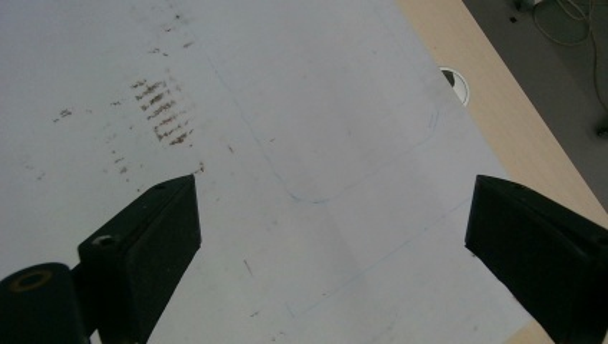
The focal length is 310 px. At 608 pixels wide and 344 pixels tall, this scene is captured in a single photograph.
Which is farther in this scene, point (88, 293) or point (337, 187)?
point (337, 187)

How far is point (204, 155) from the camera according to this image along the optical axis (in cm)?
28.6

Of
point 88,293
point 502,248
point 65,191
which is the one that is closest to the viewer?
point 88,293

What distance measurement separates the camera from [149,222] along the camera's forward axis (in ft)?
0.23

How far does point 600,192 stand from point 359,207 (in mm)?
1266

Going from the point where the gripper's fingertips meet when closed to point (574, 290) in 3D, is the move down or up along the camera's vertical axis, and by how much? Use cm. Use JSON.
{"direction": "down", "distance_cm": 1.7}

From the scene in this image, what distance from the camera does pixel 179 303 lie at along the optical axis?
26.5 cm

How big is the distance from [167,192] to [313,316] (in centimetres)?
23.2

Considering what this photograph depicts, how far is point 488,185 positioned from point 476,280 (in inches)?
10.20

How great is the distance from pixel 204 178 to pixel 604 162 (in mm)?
1427

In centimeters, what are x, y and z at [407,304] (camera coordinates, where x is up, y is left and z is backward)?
(-12.2, -9.6, -28.5)

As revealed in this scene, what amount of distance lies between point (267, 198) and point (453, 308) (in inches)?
7.96

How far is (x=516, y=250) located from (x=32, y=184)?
13.58 inches

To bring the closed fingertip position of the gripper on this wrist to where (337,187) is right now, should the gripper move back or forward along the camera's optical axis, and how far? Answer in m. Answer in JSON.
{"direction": "forward", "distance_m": 0.183}

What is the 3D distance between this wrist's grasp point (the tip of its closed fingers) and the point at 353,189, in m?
0.19

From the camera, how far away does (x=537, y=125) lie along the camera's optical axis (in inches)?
13.94

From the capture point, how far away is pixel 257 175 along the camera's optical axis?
0.948 feet

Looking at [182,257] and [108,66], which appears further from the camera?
[108,66]

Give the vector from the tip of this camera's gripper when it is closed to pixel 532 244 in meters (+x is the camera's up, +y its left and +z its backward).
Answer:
(-0.011, -0.045, 0.040)

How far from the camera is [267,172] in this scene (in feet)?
0.95

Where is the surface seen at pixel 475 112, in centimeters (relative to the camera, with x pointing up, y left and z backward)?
(6.6, -19.2, -34.7)

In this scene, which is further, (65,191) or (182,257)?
(65,191)

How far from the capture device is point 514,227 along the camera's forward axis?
7.8cm

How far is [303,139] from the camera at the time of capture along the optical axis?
0.982ft

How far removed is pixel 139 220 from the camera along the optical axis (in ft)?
0.23

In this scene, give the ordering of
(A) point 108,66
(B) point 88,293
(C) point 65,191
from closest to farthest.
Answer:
(B) point 88,293
(C) point 65,191
(A) point 108,66

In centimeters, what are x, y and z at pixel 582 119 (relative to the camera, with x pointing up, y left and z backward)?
(19.1, -102.4, -113.4)
